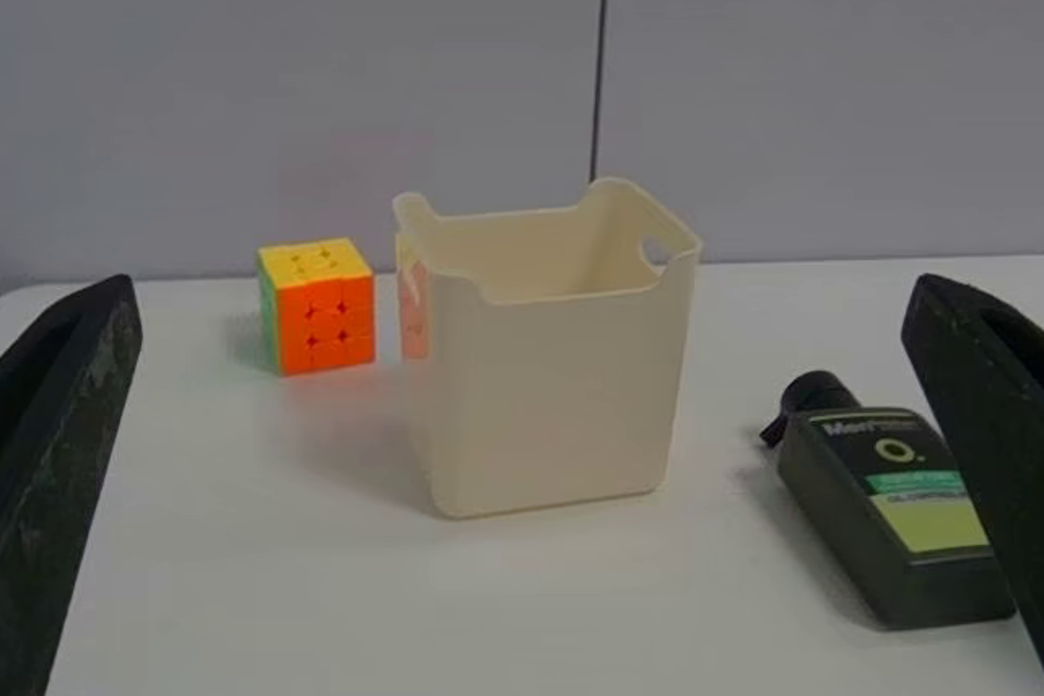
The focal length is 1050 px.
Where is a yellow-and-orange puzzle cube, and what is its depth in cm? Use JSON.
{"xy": [314, 274], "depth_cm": 57.6}
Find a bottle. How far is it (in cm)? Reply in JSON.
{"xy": [864, 461], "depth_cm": 43.7}
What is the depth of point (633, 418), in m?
0.46
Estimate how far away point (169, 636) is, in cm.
41.1
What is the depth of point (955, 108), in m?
0.68
